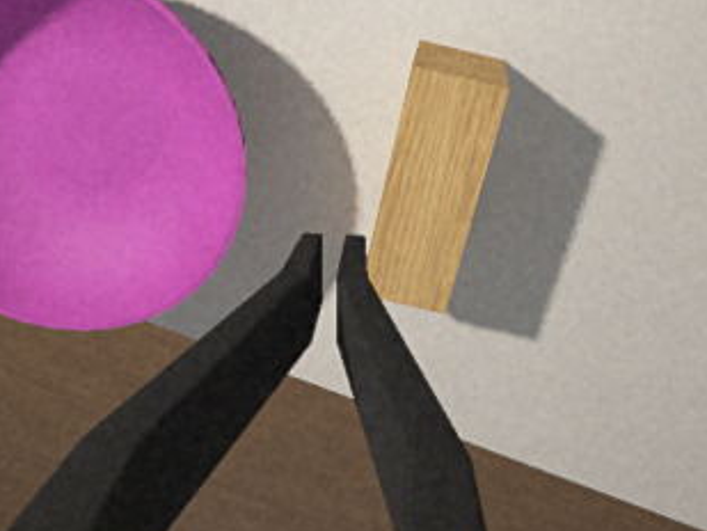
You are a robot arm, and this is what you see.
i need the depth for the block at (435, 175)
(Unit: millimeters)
306 mm

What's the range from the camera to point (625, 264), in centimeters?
36.7 cm

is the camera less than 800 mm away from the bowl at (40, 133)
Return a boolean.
true

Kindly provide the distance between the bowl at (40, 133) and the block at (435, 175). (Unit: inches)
7.9 in

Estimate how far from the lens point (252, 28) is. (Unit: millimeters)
335 mm

